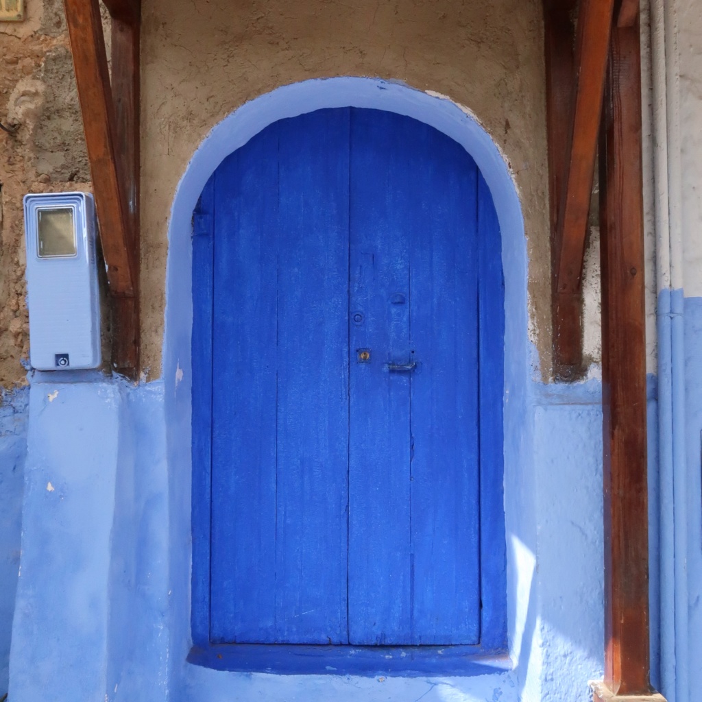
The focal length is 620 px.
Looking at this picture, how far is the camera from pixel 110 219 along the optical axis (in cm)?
194

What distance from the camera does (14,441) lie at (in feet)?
7.14

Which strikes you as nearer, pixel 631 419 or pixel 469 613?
pixel 631 419

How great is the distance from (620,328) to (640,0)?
1.13 metres

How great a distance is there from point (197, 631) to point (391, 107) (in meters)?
2.09

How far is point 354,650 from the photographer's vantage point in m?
2.30

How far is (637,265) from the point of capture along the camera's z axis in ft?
6.27

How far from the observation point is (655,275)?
6.75 ft

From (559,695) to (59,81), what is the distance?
8.65 feet

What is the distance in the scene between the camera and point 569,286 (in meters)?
2.01

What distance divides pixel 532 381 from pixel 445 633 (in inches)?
40.3

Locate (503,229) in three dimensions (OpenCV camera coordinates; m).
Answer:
(0.57, -0.45, 2.30)

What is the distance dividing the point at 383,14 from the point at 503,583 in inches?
81.3

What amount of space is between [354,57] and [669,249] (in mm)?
1226

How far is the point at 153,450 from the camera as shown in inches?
81.3

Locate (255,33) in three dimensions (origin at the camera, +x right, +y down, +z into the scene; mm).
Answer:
(-325, -1080, 2100)

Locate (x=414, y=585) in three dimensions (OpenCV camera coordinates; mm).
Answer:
(238, 878, 2316)

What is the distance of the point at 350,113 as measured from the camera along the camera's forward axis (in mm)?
2369

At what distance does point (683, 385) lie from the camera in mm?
1999
